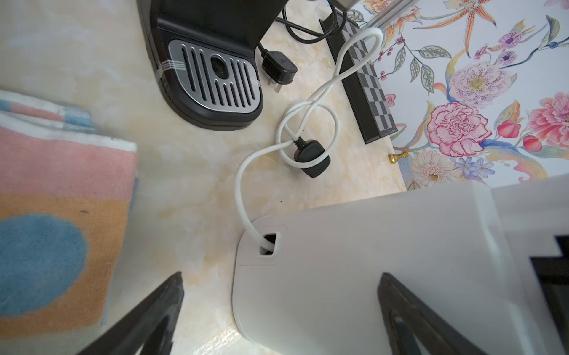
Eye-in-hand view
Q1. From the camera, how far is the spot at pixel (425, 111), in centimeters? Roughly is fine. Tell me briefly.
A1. From where the picture was taken, the spot at pixel (425, 111) is about 63 cm away.

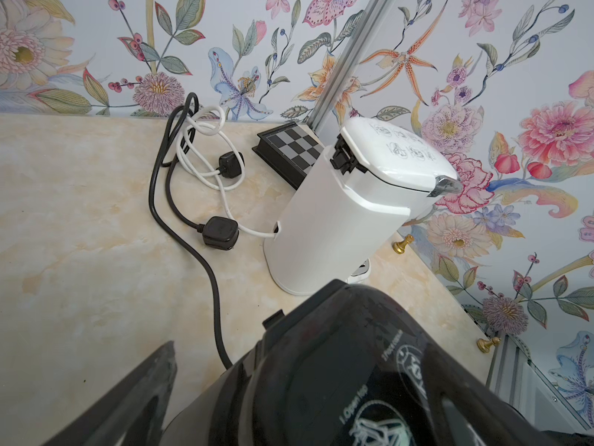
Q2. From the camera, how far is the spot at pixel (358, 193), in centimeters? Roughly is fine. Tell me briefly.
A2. From where the picture was taken, the spot at pixel (358, 193) is about 26 cm away.

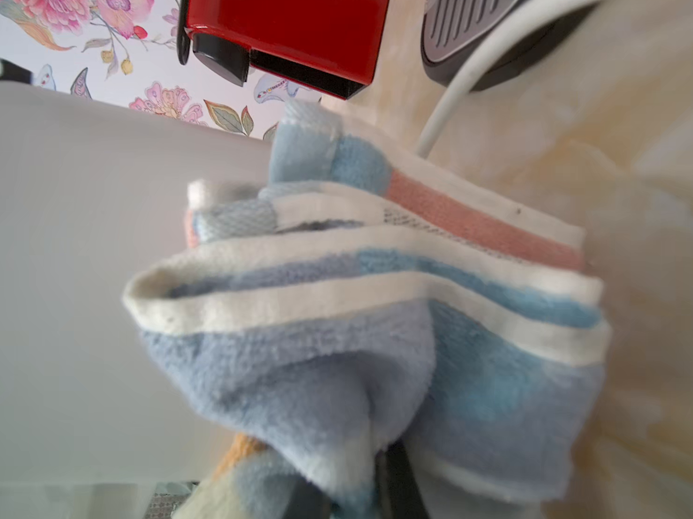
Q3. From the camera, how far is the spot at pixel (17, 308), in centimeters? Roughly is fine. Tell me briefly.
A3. From where the picture was taken, the spot at pixel (17, 308) is about 10 cm away.

